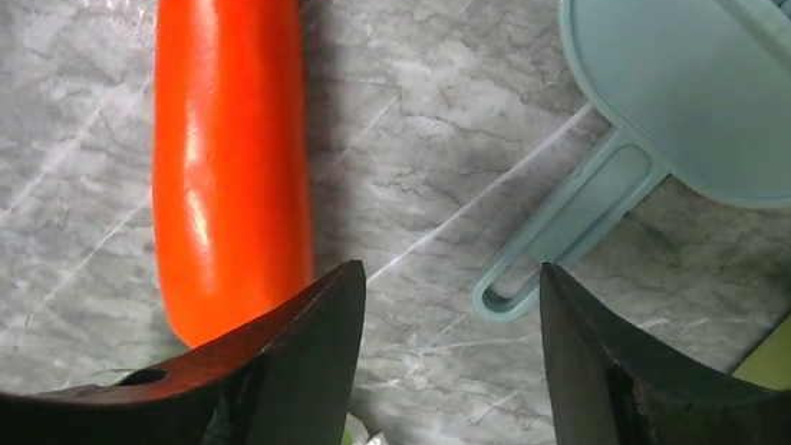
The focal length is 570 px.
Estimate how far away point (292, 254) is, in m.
0.163
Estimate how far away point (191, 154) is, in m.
0.149
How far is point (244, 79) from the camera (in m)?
0.145
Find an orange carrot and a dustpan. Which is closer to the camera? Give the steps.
Orange carrot: at (231, 183), depth ≈ 15.2 cm
Dustpan: at (722, 99), depth ≈ 17.4 cm
Depths: 15.2 < 17.4
Answer: orange carrot
